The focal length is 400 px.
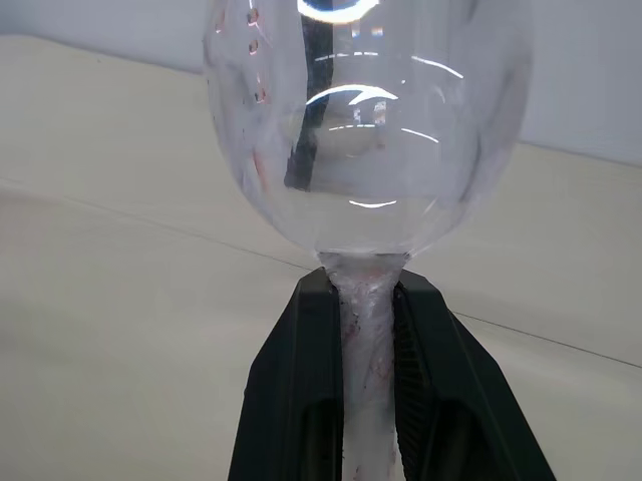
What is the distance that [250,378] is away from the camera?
0.06 metres

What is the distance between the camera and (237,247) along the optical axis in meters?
0.25

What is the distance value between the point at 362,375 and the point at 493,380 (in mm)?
24

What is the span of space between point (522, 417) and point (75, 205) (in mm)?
298

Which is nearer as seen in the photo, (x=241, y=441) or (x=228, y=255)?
(x=241, y=441)

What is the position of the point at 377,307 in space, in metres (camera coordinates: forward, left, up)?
(0.079, -0.013, -0.014)

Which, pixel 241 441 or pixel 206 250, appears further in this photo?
pixel 206 250

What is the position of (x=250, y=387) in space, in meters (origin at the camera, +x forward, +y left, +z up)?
(0.063, 0.010, -0.024)

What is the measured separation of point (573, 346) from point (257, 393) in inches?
8.89

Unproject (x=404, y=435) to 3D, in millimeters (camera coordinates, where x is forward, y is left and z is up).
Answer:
(72, -17, -36)

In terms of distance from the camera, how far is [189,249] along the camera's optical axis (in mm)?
250

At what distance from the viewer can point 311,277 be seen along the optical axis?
0.275 ft

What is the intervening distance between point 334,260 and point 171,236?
0.20m

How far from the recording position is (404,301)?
0.248 ft

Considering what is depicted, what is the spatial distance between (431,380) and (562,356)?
0.20m

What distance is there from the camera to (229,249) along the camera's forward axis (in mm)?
252

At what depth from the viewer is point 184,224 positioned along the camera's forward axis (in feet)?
0.89

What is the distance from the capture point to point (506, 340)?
0.22m

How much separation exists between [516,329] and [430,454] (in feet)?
0.62

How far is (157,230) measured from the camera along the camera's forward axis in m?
0.26

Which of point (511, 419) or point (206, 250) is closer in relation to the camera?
point (511, 419)
